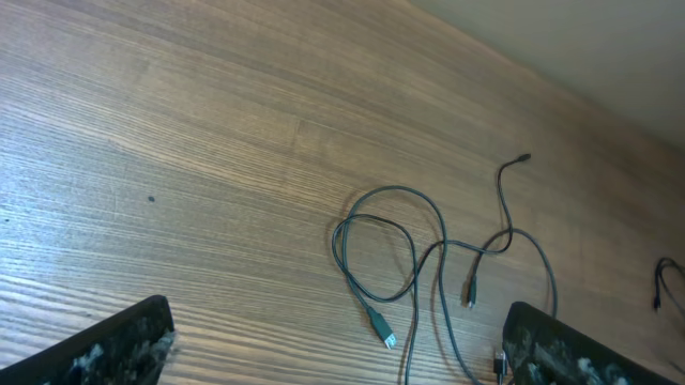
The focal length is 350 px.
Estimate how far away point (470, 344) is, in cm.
40.7
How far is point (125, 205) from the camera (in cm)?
30.3
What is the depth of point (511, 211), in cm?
50.5
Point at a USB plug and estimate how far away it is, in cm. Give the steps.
Pixel: (381, 327)
Opposite edges: (369, 309), (393, 345)
Span in the image = √((393 − 369)² + (345 − 309)²) = 43 px
Physical span ≈ 4.5 cm
Depth = focal length × physical span ÷ span in the image = 350 × 4.5 ÷ 43 = 36.6 cm
